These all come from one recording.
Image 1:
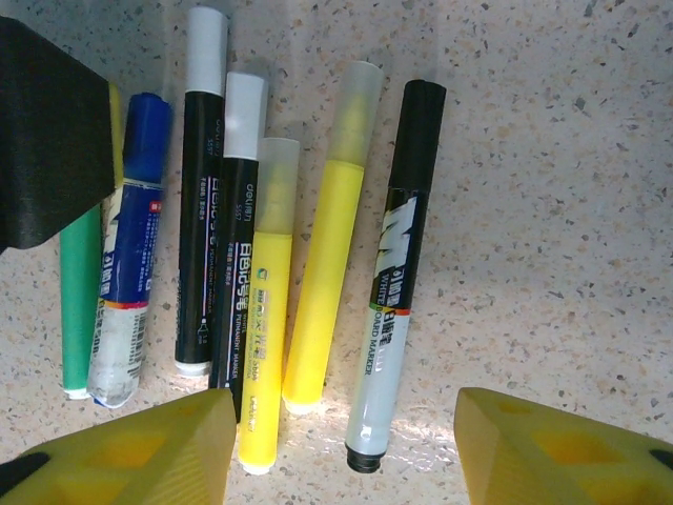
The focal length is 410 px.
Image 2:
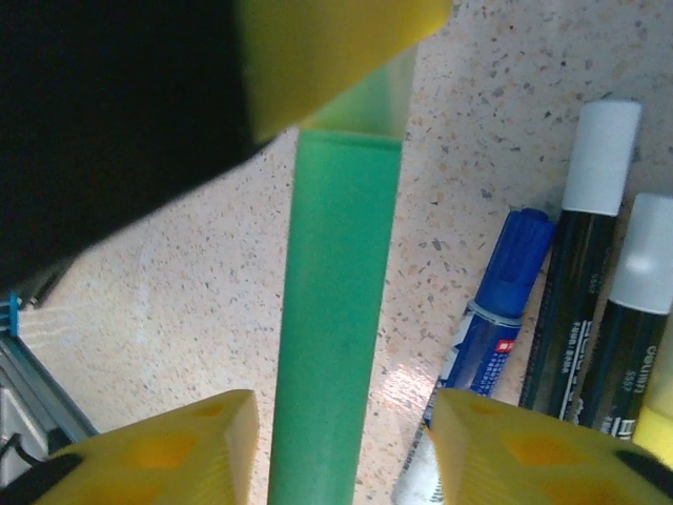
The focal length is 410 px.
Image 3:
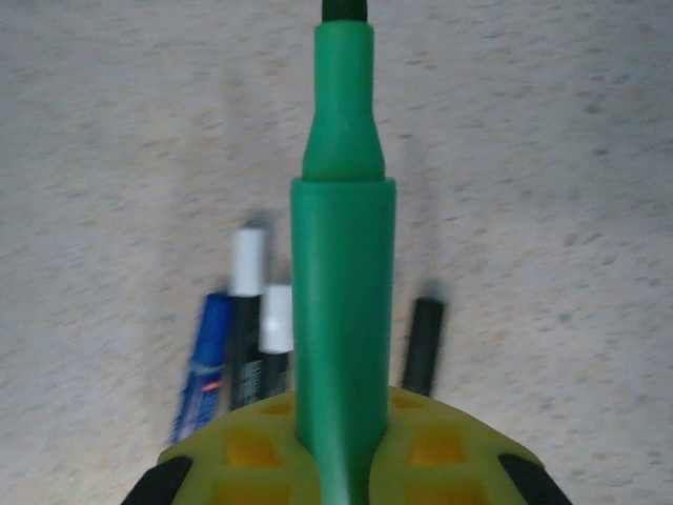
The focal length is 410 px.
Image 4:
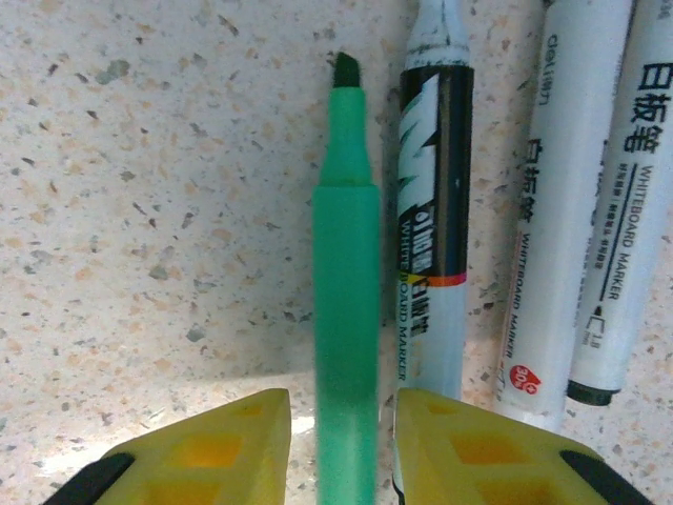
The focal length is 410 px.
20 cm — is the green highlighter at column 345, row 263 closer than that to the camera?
Yes
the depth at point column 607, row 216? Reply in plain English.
The depth is 9.4 cm.
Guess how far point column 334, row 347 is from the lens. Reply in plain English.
Somewhere near 9.0 cm.
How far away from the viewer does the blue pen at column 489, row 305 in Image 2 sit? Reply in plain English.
About 13.4 cm.
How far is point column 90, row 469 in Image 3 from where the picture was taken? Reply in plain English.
Close to 23.7 cm.
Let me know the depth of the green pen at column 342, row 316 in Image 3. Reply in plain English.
I'd estimate 6.2 cm.
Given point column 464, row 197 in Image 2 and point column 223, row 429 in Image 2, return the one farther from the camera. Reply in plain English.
Farther: point column 464, row 197 in Image 2
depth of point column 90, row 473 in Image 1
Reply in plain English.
Looks like 5.8 cm.
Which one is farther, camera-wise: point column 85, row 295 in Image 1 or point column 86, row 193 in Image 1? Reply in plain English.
Point column 85, row 295 in Image 1 is more distant.
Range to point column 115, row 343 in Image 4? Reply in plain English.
9.8 cm.
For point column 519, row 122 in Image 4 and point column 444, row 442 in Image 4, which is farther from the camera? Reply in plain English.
That would be point column 519, row 122 in Image 4.
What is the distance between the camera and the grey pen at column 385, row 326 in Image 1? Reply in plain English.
It's 14.8 cm away.
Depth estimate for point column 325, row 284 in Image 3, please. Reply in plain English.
Roughly 6.2 cm from the viewpoint.
